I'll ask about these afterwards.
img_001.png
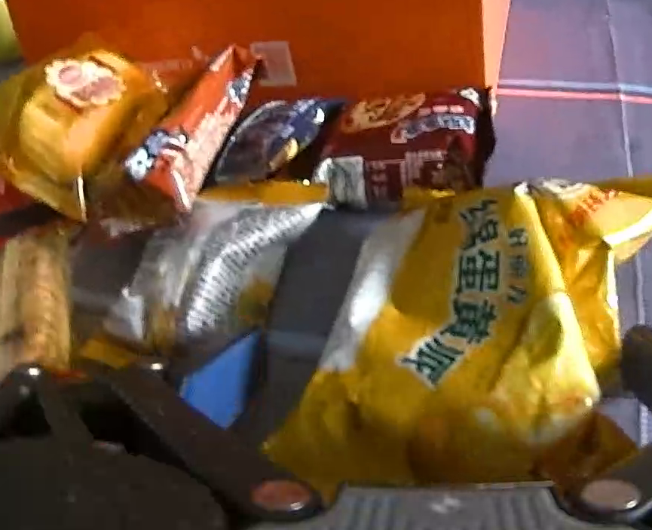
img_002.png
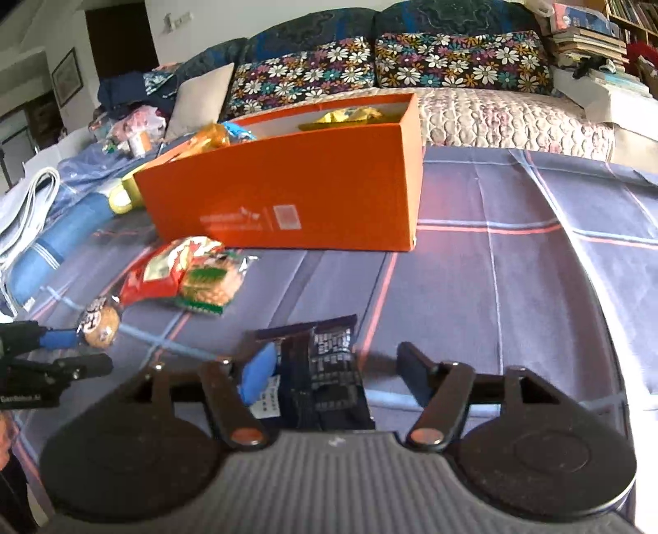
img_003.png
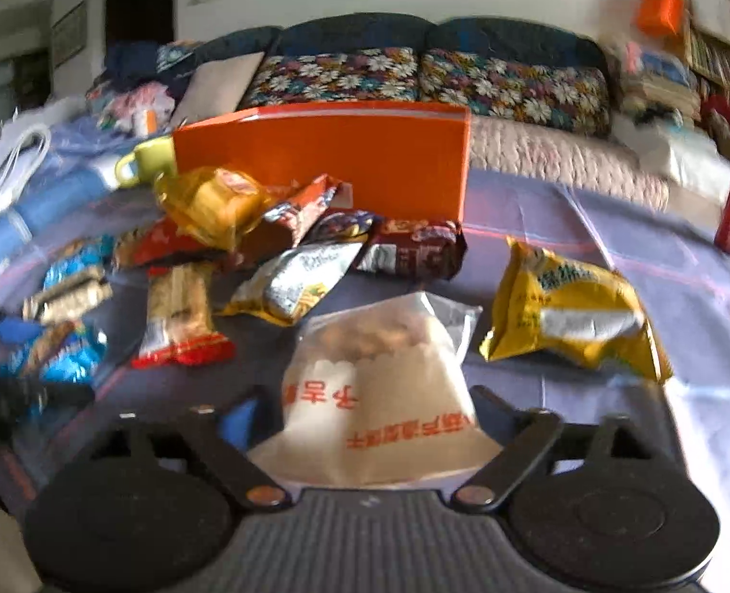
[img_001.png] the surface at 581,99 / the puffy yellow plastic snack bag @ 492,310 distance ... 176 mm.
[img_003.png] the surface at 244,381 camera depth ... 167 mm.
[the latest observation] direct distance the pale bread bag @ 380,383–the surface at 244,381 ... 85 mm.
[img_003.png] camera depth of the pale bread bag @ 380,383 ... 113 mm.
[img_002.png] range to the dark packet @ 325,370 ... 121 mm.
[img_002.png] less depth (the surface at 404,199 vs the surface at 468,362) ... The surface at 468,362.
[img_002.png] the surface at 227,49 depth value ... 1336 mm.
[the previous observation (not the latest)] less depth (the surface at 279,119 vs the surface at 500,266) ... The surface at 500,266.
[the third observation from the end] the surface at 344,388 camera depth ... 111 mm.
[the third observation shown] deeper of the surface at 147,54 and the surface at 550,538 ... The surface at 147,54.
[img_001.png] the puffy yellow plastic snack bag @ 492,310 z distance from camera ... 109 mm.
